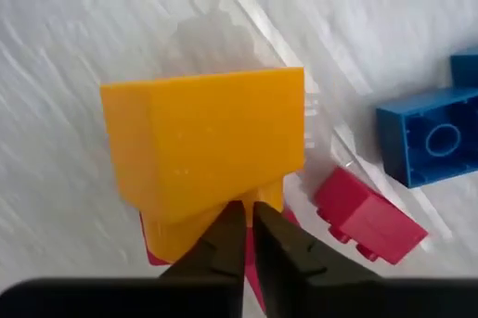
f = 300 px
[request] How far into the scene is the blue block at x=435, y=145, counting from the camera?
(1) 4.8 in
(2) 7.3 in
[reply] 1
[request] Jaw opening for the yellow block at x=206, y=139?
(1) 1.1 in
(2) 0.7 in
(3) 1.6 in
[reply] 3
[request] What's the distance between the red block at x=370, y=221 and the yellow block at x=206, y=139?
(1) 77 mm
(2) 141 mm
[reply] 1
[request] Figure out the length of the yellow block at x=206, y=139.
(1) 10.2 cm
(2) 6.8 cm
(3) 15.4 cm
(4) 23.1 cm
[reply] 2
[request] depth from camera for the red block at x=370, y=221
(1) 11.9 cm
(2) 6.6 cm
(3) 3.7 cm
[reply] 1
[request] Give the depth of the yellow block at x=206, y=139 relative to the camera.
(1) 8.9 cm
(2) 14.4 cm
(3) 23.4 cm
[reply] 1
